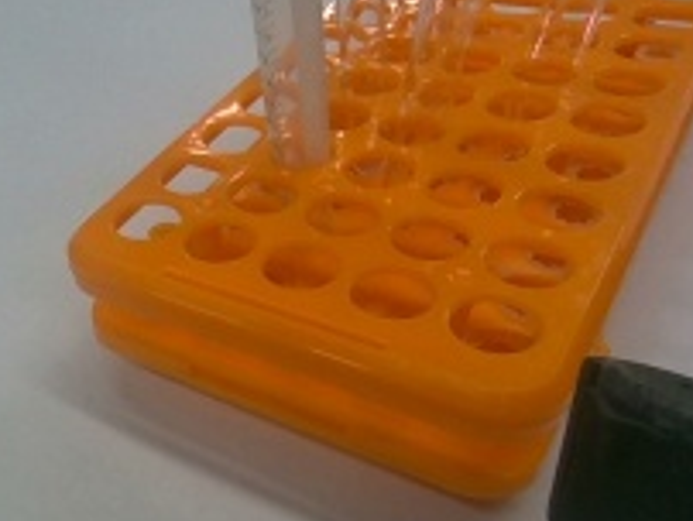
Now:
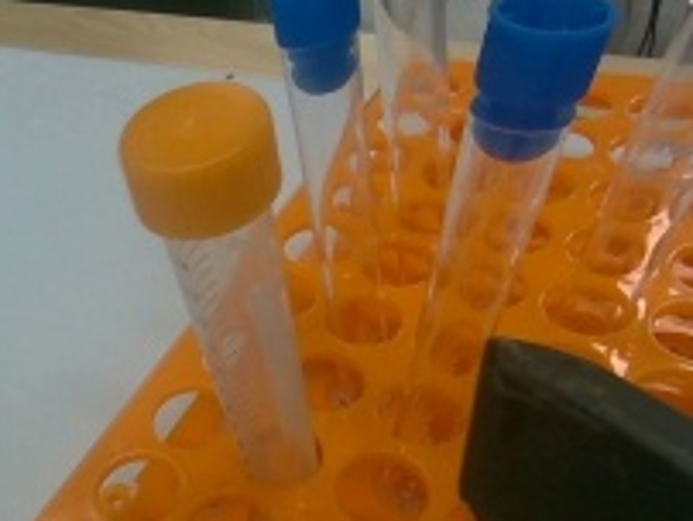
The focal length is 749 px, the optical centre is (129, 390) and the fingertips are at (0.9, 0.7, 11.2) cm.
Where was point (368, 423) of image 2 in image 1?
[371, 135]
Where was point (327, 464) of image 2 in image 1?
[337, 157]
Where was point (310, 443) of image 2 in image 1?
[326, 146]
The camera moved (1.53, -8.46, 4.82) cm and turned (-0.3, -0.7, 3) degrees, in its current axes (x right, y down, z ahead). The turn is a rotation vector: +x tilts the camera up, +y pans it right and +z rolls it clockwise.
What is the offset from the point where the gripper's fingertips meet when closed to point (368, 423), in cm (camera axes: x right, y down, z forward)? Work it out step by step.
In image 1: (371, 135)
Lens distortion: small
Corrected for the turn = (371, 135) rotated by (0.3, 0.7, -3) degrees = (368, 117)
Shift in y = 117 − 423 = -306 px
Pixels from centre = 117 − 390 = -273 px
Depth = (focal length × move down − pixels from centre × move ahead) ÷ shift = (749 × (-8.46) − (-273) × 4.82) ÷ (-306) = (-6336.54 − (-1315.86)) ÷ (-306) = -5020.68 ÷ (-306) = 16.4 cm
Right of the camera = (x − centre x) × depth ÷ focal length = (368 − 129) × 16.4 ÷ 749 = 5.2 cm
Down from the camera = (y − centre y) × depth ÷ focal length = (423 − 390) × 16.4 ÷ 749 = 0.7 cm
From the fingertips = (right, down, depth) − fingertips = (5.2, 0.7, 16.4) − (0.9, 0.7, 11.2) = (4.3, 0.0, 5.2) cm
Is that point where the fingertips would close? no
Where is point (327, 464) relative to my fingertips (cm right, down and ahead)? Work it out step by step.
In image 1: (337, 157)
Lens distortion: small
Corrected for the turn = (337, 157) rotated by (0.3, 0.7, -3) degrees = (335, 141)
Shift in y = 141 − 464 = -323 px
Pixels from centre = 141 − 390 = -249 px
Depth = (focal length × move down − pixels from centre × move ahead) ÷ shift = (749 × (-8.46) − (-249) × 4.82) ÷ (-323) = (-6336.54 − (-1200.18)) ÷ (-323) = -5136.36 ÷ (-323) = 15.9 cm
Right of the camera = (x − centre x) × depth ÷ focal length = (327 − 129) × 15.9 ÷ 749 = 4.2 cm
Down from the camera = (y − centre y) × depth ÷ focal length = (464 − 390) × 15.9 ÷ 749 = 1.6 cm
From the fingertips = (right, down, depth) − fingertips = (4.2, 1.6, 15.9) − (0.9, 0.7, 11.2) = (3.3, 0.9, 4.7) cm
Is that point where the fingertips would close? no
